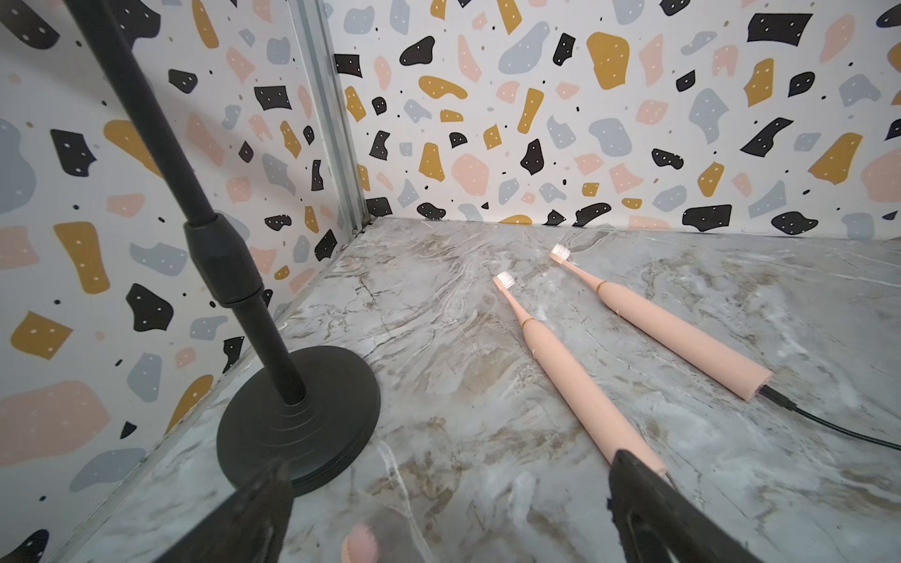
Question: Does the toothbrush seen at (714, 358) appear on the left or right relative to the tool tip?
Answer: right

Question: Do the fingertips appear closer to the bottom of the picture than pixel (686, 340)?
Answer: yes

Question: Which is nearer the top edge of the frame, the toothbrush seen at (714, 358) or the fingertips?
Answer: the toothbrush seen at (714, 358)

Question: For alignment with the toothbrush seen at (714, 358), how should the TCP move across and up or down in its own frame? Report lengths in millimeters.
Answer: right by 201 mm / down by 59 mm

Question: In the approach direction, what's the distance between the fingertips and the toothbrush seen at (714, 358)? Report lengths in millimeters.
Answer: 127 mm

